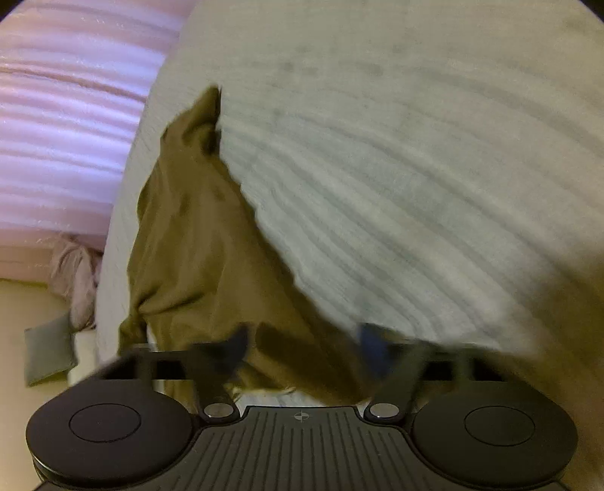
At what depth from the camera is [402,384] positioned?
0.068 meters

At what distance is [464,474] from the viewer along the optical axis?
34 mm

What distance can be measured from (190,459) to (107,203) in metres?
2.003

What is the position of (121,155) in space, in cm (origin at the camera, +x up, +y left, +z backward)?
(67.2, 114.0, -145.1)

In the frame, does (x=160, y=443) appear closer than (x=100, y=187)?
Yes

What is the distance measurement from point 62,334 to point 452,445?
72.99 inches

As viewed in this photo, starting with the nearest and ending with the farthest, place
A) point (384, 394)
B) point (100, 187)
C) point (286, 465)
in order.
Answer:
point (286, 465)
point (384, 394)
point (100, 187)

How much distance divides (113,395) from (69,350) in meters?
1.720

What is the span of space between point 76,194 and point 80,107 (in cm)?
56.4

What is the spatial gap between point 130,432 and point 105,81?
6.238 ft

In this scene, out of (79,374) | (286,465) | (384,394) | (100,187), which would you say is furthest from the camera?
(100,187)

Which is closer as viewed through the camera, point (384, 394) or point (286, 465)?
point (286, 465)

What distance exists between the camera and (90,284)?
1358 mm

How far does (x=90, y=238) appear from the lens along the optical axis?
1.558m

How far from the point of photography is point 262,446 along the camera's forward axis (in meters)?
0.047

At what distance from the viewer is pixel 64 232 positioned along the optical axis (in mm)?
1433

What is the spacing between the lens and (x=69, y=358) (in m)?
1.110

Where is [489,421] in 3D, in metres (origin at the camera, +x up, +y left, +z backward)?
(-0.036, -0.043, -0.046)

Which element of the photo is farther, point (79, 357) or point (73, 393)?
point (79, 357)

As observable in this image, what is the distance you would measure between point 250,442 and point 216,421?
11mm

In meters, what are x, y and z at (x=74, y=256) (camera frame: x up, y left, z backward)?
(0.029, 1.534, -1.478)

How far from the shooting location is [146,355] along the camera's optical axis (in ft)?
0.262

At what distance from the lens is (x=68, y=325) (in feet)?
4.054
